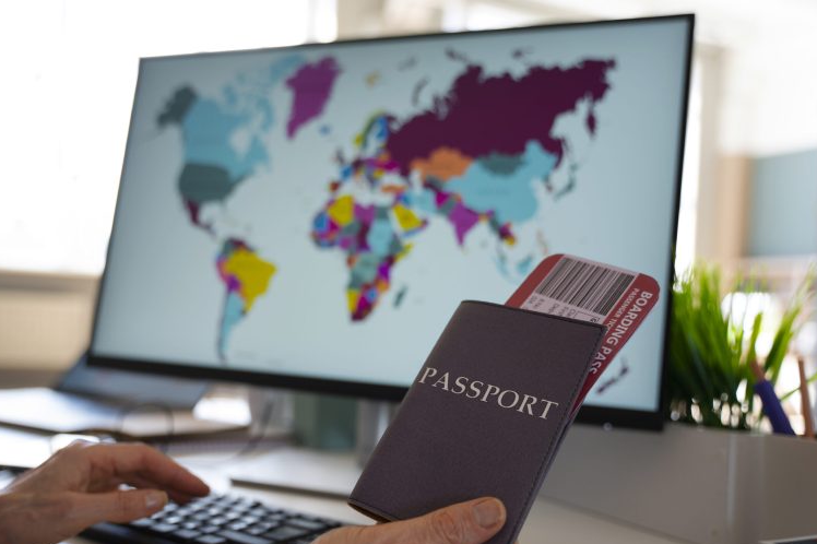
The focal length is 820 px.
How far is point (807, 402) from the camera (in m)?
0.717
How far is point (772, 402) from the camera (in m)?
0.693
